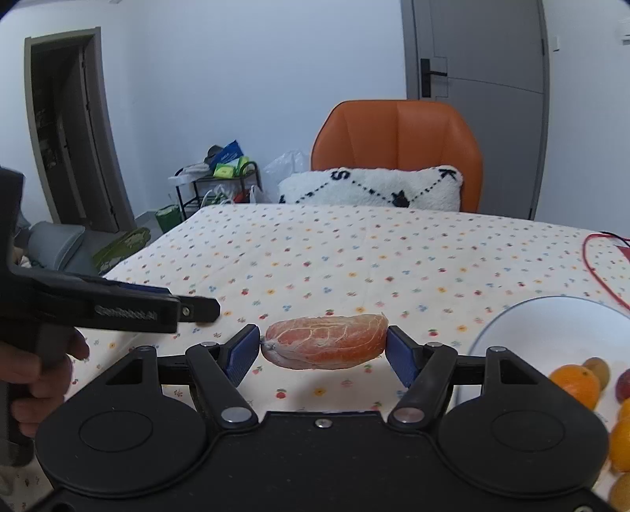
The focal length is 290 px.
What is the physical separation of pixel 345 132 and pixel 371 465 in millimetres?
850

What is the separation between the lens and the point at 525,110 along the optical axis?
1269 mm

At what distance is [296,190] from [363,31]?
132.5 centimetres

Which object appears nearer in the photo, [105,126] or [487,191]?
[487,191]

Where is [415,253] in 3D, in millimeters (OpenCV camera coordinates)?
(106, -7, 325)

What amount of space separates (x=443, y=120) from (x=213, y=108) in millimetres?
1722

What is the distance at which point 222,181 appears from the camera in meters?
1.900

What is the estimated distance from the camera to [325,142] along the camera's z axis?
30.63 inches

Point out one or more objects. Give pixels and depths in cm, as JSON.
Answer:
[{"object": "peeled pink-orange citrus segment", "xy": [325, 345], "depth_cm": 12.3}, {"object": "white plate", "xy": [551, 327], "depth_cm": 16.9}]

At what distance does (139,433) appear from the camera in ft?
0.140

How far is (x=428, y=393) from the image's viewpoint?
2.55 inches

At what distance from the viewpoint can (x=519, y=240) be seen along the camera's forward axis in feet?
1.089

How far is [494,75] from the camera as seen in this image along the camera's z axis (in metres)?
1.231

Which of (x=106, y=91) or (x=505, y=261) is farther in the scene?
(x=106, y=91)

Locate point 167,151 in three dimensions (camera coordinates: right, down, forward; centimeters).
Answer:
(-130.4, -90.7, 210.2)

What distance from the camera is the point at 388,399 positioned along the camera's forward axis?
0.570ft

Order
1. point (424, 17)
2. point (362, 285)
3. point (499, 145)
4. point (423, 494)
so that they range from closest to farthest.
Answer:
1. point (423, 494)
2. point (362, 285)
3. point (424, 17)
4. point (499, 145)

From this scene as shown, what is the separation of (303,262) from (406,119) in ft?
2.215
